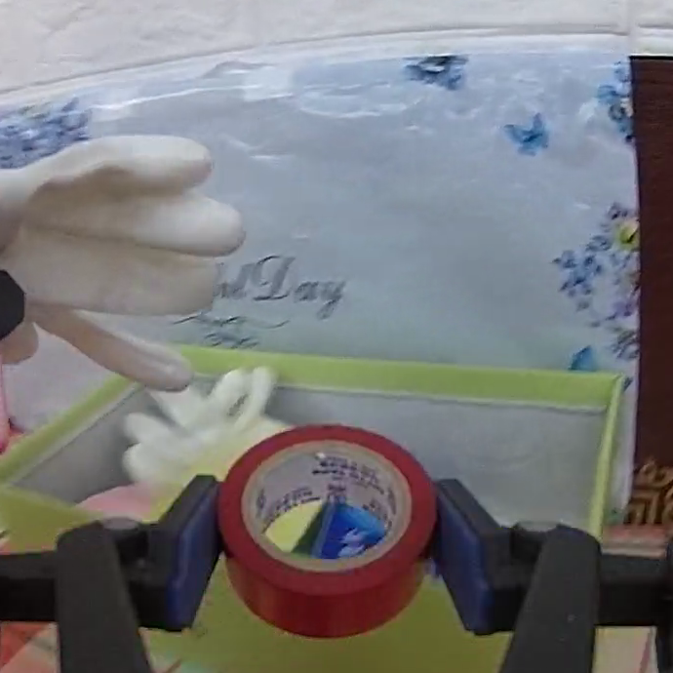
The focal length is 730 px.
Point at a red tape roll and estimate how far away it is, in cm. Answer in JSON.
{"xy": [319, 461], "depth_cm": 13.5}
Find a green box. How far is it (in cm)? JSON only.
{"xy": [530, 440], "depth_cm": 35.8}
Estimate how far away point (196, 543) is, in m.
0.112
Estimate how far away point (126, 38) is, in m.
0.425
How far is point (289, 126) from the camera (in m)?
0.374
